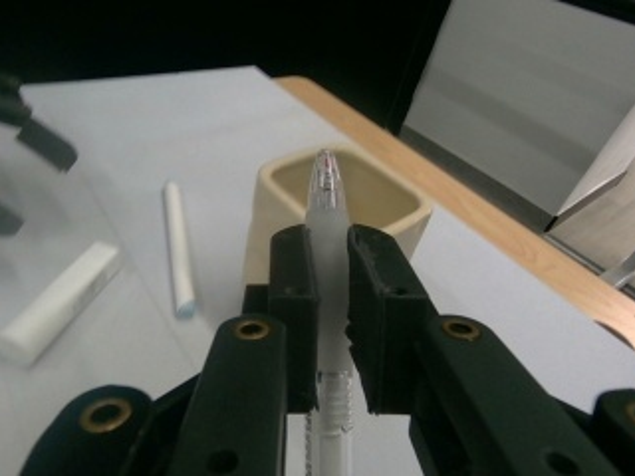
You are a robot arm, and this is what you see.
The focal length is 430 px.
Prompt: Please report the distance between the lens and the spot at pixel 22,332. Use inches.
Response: 8.8 inches, roughly.

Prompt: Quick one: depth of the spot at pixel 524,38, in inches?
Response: Close to 60.5 inches.

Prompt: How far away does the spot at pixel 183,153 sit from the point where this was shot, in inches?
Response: Roughly 16.8 inches.

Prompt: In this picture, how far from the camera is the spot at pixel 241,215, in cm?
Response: I'd estimate 37.5 centimeters.

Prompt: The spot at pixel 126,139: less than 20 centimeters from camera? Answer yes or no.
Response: No.

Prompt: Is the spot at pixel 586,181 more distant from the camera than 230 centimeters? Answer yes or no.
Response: No.

